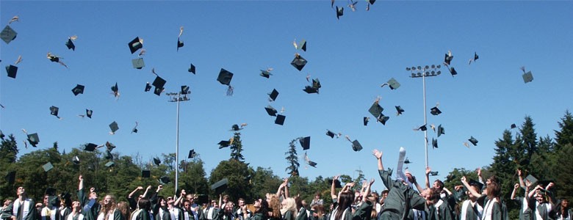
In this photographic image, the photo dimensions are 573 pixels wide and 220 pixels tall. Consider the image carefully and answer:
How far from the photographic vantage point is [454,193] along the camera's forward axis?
527 inches

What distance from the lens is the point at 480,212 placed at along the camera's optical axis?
9.30 meters

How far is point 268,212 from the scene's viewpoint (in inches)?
359

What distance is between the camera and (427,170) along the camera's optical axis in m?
9.55

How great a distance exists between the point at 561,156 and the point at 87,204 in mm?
39409

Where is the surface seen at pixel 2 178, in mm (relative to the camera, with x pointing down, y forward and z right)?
(4865, 43594, -20112)

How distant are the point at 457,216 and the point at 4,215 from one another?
9.65 m

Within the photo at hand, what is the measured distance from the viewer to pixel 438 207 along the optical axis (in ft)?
32.6

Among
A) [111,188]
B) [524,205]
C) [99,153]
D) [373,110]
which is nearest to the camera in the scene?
[524,205]

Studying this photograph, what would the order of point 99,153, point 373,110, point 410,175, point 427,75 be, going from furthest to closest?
point 99,153 > point 427,75 > point 373,110 > point 410,175

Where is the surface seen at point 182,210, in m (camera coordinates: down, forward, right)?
(2.10, 12.79, -2.16)

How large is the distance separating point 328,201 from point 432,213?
45.1m

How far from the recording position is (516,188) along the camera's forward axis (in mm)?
10250

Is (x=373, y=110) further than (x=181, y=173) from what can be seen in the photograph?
No

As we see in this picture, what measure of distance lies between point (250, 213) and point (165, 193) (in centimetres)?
3976

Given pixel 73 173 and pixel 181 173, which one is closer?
pixel 73 173

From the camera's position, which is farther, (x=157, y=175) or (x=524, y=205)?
(x=157, y=175)

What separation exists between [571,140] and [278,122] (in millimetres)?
40274

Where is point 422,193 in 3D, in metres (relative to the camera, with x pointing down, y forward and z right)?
(1.20, 8.78, 1.93)

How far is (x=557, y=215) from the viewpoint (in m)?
11.9

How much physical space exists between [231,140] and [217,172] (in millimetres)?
51006

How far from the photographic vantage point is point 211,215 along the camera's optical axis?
1584cm

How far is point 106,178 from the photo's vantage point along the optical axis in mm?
61969
